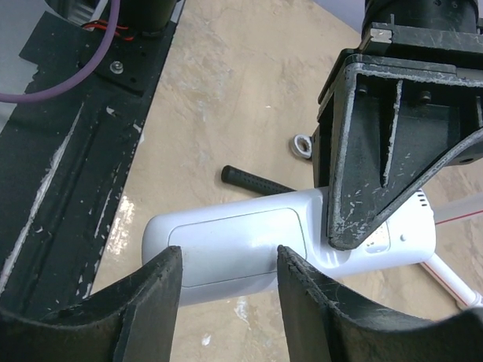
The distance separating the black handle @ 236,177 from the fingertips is 0.224m.
